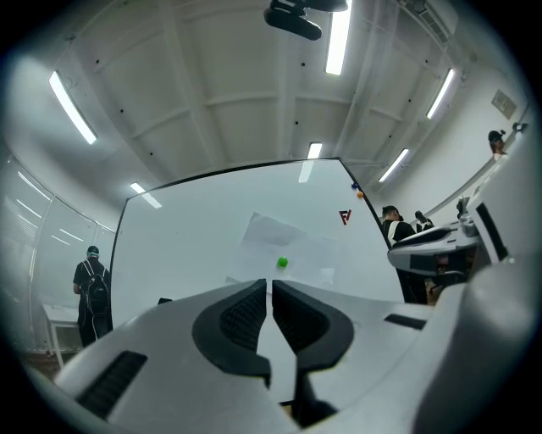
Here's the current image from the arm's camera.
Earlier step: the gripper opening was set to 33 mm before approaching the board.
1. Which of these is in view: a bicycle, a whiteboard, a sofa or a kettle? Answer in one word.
Whiteboard
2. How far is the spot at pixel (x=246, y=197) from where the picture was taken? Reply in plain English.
The spot at pixel (x=246, y=197) sits about 477 millimetres away.
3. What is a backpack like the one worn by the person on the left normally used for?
It is used for carrying belongings on your back.
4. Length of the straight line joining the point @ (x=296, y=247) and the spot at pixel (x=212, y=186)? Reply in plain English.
Around 417 millimetres, point to point.
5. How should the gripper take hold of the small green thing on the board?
Close the jaws gently around its sides and pull it straight off the board.
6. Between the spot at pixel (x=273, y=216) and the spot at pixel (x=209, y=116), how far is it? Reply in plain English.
Somewhere around 2573 millimetres.
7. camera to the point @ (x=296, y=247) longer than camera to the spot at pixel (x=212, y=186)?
no
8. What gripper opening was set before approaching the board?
The gripper opening was set to 33 mm.
